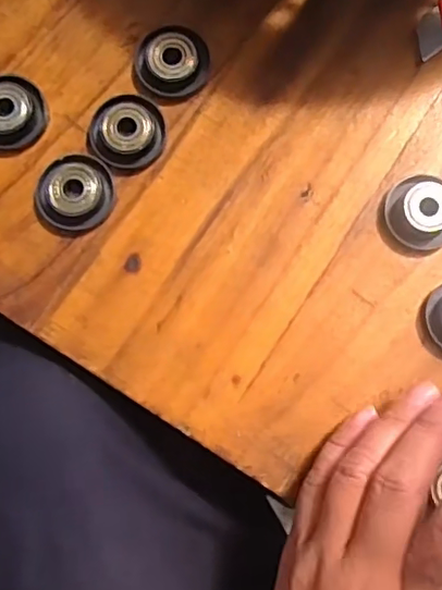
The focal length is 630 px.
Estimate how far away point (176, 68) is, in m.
0.274
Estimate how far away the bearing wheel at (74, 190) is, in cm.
26.9
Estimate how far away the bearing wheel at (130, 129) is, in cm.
27.5
